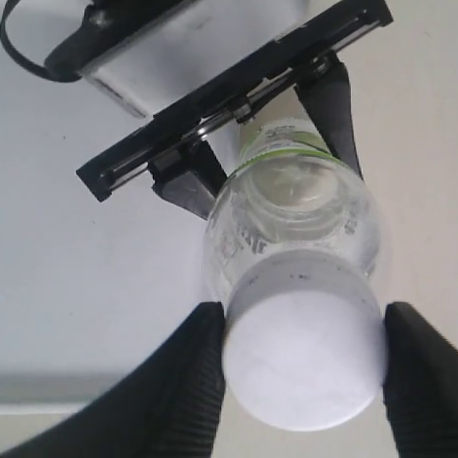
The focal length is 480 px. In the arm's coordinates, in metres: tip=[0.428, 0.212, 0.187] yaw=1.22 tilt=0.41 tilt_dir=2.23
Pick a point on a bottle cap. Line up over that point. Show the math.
Bottle cap: pixel (303, 346)
Going straight down, the gripper lands at: (223, 248)
Gap right in the picture: about -0.006 m, after correcting for the viewing angle (in raw pixels, the point is right of the landing spot)
Gap up in the picture: about 0.004 m
Picture right, in the arm's axes = (cos(yaw), sin(yaw)) = (cos(1.22), sin(1.22)) = (0.344, 0.939)
Picture up, in the arm's axes = (-sin(yaw), cos(yaw)) = (-0.939, 0.344)
Move = gap right * picture right + gap up * picture up = -0.006 * (0.344, 0.939) + 0.004 * (-0.939, 0.344) = (-0.006, -0.004) m
Target = tip + move = (0.428, 0.212) + (-0.006, -0.004) = (0.422, 0.208) m
Distance to move = sqrt((-0.006)^2 + (-0.004)^2) = 0.007 m
Lined up already (within 0.02 m)? 0.007 < 0.02, so yes
